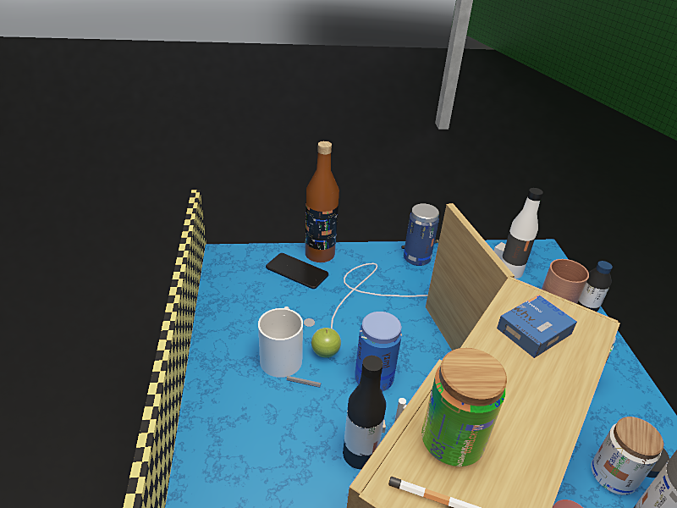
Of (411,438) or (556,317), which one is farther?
(556,317)

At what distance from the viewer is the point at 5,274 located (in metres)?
2.40

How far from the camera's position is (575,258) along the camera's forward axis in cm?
273.1

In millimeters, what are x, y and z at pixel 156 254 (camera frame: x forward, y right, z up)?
(2573, -852, -2)

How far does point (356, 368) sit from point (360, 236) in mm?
1763

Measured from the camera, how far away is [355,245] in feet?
4.66

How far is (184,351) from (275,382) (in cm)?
18.3

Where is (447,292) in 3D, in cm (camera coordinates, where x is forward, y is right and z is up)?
(112.6, 22.3, -7.9)

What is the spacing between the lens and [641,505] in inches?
32.67

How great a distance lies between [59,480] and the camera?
5.493 ft

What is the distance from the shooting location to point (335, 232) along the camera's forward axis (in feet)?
4.36

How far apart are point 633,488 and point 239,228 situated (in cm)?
218.6

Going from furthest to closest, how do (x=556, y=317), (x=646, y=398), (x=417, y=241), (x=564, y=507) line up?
(x=417, y=241) → (x=646, y=398) → (x=564, y=507) → (x=556, y=317)

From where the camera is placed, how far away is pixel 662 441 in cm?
85.7

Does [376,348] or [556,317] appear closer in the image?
[556,317]

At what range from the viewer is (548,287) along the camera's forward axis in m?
1.23

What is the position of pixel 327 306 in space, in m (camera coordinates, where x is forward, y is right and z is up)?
(1.229, -0.026, -0.119)

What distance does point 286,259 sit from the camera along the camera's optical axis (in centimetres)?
134.4

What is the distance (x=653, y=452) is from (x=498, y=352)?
0.32 meters

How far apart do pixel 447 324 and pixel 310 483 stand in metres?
0.43

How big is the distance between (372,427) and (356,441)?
45 mm

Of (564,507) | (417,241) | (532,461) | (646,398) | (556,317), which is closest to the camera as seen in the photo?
(532,461)
